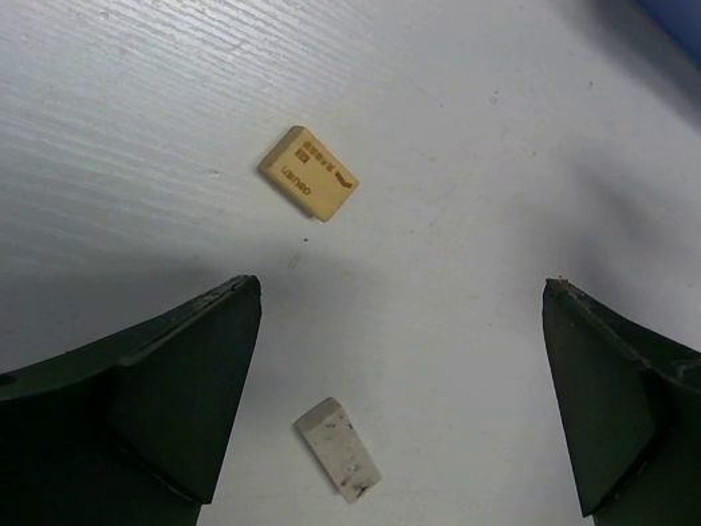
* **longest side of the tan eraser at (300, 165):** 1.3 in.
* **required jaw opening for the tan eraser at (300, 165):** 0.9 in.
